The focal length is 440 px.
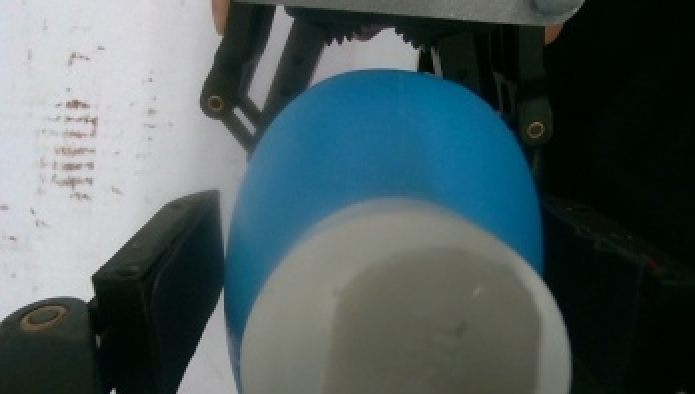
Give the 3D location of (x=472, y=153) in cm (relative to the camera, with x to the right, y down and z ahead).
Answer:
(1.8, -0.6, 6.2)

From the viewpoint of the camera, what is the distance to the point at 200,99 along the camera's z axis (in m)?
0.112

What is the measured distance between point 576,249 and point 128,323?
9.2 centimetres

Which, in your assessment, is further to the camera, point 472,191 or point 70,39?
point 70,39

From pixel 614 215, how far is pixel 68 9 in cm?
44.9

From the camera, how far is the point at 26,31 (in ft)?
0.970

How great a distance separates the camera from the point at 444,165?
6.0 centimetres

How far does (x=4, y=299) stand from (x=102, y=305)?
0.319 m

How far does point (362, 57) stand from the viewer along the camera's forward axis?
310 millimetres

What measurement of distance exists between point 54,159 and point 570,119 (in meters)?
0.427

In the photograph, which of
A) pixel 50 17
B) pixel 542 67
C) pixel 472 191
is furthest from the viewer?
pixel 50 17

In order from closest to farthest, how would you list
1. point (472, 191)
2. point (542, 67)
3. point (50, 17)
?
1. point (472, 191)
2. point (542, 67)
3. point (50, 17)

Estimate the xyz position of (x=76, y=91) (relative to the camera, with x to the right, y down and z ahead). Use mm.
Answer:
(-196, -77, 302)

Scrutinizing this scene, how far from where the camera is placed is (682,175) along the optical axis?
0.337 metres

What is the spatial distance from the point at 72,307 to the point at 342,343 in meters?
0.064

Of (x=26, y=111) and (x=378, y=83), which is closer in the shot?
(x=378, y=83)

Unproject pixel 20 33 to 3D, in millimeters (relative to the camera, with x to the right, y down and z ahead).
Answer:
(-234, -117, 296)

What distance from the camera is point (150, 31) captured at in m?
0.300

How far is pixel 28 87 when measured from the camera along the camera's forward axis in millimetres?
300

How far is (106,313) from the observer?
3.26 inches

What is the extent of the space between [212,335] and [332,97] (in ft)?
0.958

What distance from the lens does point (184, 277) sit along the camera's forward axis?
9.9 cm

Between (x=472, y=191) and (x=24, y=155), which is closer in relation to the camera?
(x=472, y=191)
